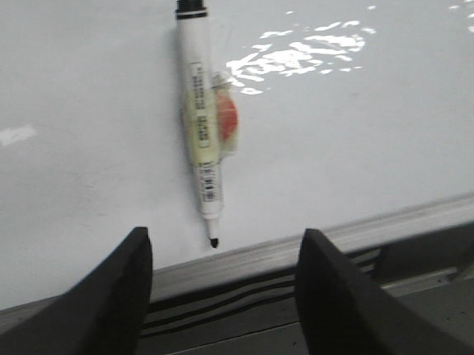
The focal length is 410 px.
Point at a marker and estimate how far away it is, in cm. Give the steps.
Pixel: (201, 123)
Opposite edges: (184, 124), (216, 121)
Apparent size = √((216 - 184)² + (124 - 121)²) = 32 px
True size ≈ 1.7 cm
Depth = focal length × true size / apparent size = 410 × 1.7 / 32 = 21.8 cm
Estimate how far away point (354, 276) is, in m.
0.09
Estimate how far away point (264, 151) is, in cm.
23.8
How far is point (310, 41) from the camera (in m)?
0.22
